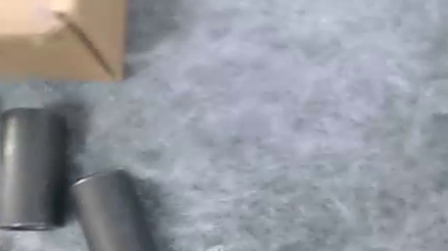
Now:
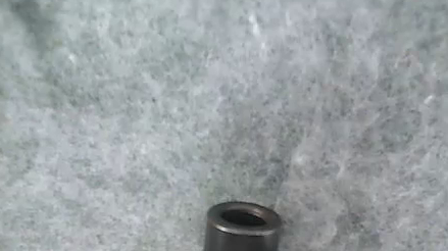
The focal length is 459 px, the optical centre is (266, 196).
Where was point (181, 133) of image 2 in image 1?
[355, 6]
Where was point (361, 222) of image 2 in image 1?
out of view
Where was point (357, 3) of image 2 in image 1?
out of view
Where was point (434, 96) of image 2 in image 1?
out of view
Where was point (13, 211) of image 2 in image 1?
[204, 69]
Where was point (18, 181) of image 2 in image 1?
[214, 44]
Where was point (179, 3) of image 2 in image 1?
out of view
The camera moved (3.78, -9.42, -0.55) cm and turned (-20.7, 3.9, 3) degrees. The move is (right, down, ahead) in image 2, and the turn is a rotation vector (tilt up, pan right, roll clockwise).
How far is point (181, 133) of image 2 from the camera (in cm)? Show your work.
Same point in image 1: (355, 6)
Lens distortion: small
With the camera's turn undone = (355, 6) rotated by (20.7, -3.9, -3) degrees = (324, -236)
Shift in y = -236 - 133 = -369 px
Pixels from centre = -236 - 196 = -432 px
Depth = (focal length * move down - pixels from centre * move ahead) / shift = (459 * (-9.42) - (-432) * (-0.55)) / (-369) = (-4323.78 - 237.6) / (-369) = -4561.38 / (-369) = 12.4 cm
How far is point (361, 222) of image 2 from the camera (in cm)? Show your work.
Same point in image 1: out of view, so can't triangulate
Depth by eye ≈ 12.9 cm
